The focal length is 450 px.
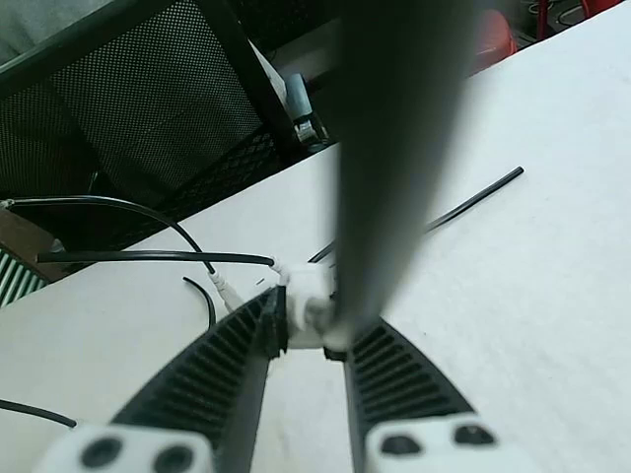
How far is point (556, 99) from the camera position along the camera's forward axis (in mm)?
354

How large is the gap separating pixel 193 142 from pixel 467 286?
488 mm

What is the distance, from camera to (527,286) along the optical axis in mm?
259

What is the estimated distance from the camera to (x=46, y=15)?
52.7 centimetres

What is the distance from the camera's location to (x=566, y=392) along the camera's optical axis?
21.5 cm

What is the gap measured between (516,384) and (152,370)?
24.6 centimetres

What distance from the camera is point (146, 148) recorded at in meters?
0.634

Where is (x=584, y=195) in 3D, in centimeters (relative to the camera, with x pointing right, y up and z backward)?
(17.4, 2.2, -28.5)

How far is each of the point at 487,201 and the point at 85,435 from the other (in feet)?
0.963

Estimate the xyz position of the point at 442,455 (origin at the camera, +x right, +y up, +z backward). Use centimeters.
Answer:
(2.1, -3.6, -7.2)

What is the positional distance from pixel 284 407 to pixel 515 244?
0.174m

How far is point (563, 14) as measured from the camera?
4.258ft

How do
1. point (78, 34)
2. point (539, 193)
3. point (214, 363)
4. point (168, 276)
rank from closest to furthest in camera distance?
1. point (214, 363)
2. point (539, 193)
3. point (168, 276)
4. point (78, 34)

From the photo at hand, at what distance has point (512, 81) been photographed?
39.1cm

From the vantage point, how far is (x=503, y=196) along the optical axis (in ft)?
1.019

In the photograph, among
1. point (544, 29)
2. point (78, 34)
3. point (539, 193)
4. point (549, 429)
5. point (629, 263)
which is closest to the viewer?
point (549, 429)

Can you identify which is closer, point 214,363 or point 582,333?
point 214,363

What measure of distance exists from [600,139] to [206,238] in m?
0.323

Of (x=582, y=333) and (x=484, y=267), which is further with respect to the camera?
(x=484, y=267)

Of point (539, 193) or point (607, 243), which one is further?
point (539, 193)

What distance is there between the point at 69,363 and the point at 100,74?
1.115ft

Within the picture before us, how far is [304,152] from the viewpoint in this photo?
71.4cm

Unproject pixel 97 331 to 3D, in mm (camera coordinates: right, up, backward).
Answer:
(-185, -88, -392)
